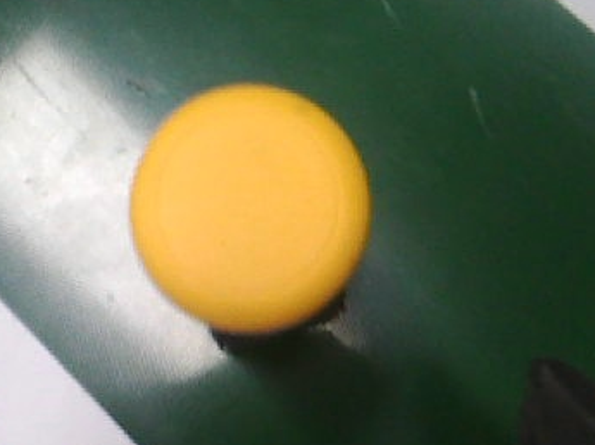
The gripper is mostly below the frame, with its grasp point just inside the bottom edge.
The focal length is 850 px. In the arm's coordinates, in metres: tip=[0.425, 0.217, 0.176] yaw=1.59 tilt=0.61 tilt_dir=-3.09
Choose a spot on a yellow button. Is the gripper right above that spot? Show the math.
Yellow button: pixel (249, 187)
Spot straight below the gripper: (279, 429)
Error right in the picture ≈ -0.001 m
Error up in the picture ≈ 0.031 m
Picture right, in the arm's axes = (cos(yaw), sin(yaw)) = (cos(1.59), sin(1.59)) = (-0.019, 1.000)
Picture up, in the arm's axes = (-sin(yaw), cos(yaw)) = (-1.000, -0.019)
Move = error right × picture right + error up × picture up = -0.001 × (-0.019, 1.000) + 0.031 × (-1.000, -0.019) = (-0.031, -0.002) m
Target = tip + move = (0.425, 0.217) + (-0.031, -0.002) = (0.394, 0.215) m
Distance to move = √((-0.031)² + (-0.002)²) = 0.031 m
Lined up (within 0.02 m)? 0.031 ≥ 0.02, so no
